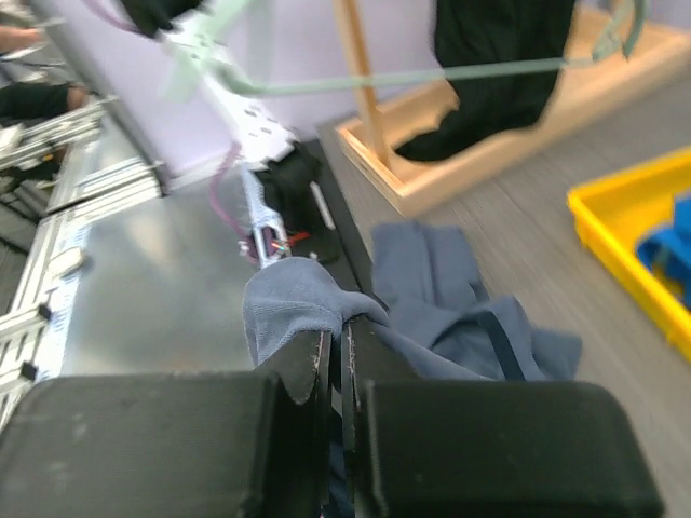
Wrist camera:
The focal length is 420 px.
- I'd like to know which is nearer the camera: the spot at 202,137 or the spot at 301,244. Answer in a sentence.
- Depth-wise, of the spot at 202,137 and the spot at 301,244, the nearer is the spot at 301,244.
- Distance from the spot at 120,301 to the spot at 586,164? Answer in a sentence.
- Measured point to point, the spot at 586,164 and the spot at 120,301 are 0.773 m apart.
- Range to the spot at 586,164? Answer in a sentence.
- In camera coordinates, the spot at 586,164 has a depth of 0.632 m.
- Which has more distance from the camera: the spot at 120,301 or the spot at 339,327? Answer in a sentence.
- Depth comparison of the spot at 339,327 and the spot at 120,301: the farther is the spot at 120,301.
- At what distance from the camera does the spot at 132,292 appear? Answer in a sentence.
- In this image, the depth of the spot at 132,292 is roughly 0.707 m.
